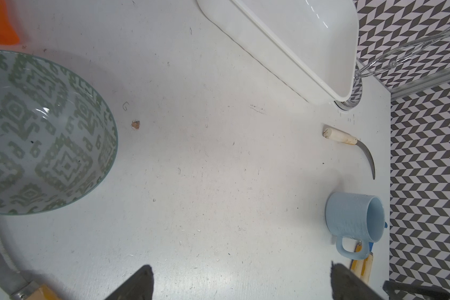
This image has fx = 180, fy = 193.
How far is the light blue mug from me, looking through this camera?
0.377 m
How far is the patterned bowl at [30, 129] from me, looking through this camera?
0.171 m
How far does the patterned bowl sit to either side of the jaws?
left: 0.192 m
distance left right from fingers to the light blue mug?
right: 0.260 m
